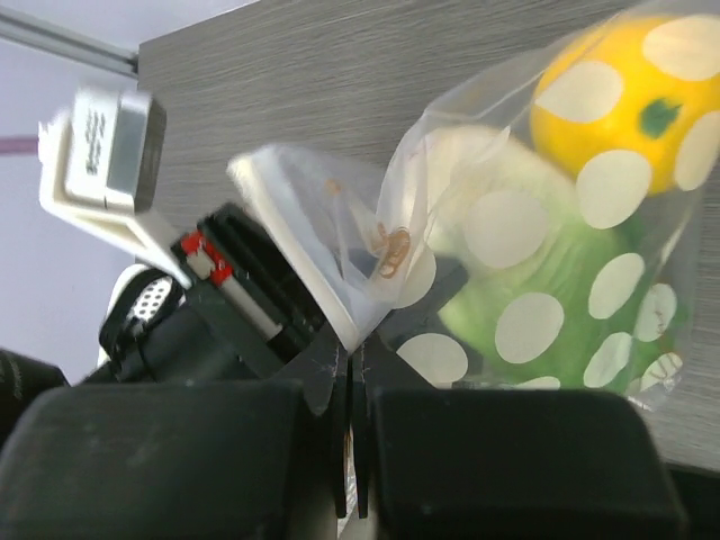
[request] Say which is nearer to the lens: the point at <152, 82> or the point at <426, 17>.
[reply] point at <426, 17>
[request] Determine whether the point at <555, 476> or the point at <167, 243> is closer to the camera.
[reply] point at <555, 476>
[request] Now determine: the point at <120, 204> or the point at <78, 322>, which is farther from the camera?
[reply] point at <78, 322>
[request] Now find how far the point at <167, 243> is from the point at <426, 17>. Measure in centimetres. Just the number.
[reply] 29.4
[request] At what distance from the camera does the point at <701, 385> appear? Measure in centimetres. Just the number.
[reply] 25.4
